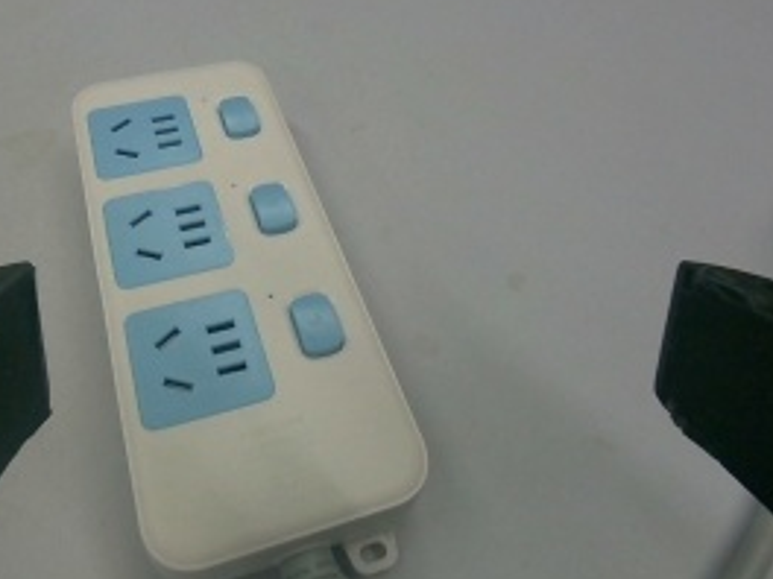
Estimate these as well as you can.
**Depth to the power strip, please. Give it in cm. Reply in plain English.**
The power strip lies at roughly 15.3 centimeters from the camera.

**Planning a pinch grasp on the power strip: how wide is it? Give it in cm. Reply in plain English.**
For the power strip, the width is 6.8 centimeters.

